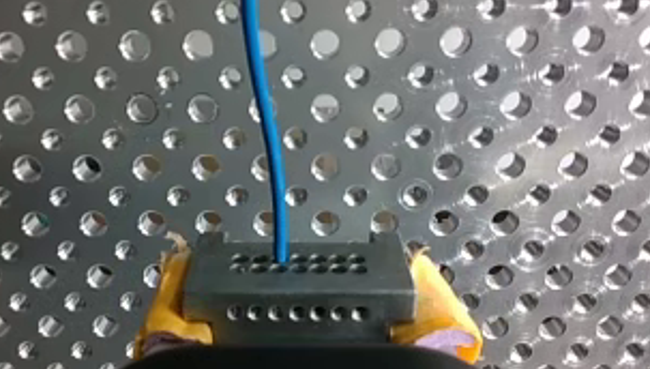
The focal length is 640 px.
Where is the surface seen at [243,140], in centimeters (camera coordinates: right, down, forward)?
(-2.7, -1.5, 21.2)

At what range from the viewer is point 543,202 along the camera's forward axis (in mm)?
222

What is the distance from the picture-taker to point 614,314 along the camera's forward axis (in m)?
0.236

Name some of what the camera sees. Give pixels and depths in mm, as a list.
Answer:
- perforated worktop (584, 129): 214 mm
- connector (299, 290): 116 mm

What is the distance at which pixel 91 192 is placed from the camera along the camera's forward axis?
0.709 ft

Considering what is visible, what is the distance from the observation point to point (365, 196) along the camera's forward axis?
0.724ft

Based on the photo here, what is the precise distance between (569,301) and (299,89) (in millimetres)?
122

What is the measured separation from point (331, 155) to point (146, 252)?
0.073 m

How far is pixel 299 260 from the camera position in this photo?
0.412 feet

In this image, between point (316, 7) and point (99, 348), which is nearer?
point (316, 7)

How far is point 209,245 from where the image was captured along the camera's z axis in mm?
129

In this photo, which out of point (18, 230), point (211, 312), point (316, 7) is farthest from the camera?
point (18, 230)

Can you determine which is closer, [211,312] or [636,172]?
[211,312]

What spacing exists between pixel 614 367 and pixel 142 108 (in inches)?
7.56

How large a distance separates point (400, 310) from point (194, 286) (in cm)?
3.8

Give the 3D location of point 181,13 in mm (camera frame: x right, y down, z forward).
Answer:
(-45, -53, 199)

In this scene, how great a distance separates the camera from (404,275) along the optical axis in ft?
0.394

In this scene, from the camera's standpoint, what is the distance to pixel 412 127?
21.2 cm
